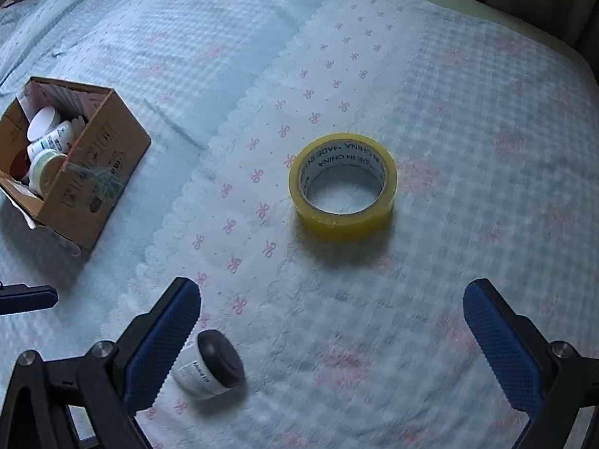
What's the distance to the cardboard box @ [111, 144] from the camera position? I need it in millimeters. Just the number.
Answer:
285
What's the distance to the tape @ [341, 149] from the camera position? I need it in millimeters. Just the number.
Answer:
298
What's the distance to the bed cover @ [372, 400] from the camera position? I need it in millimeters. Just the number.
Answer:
209
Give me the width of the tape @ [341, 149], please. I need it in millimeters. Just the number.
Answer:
91
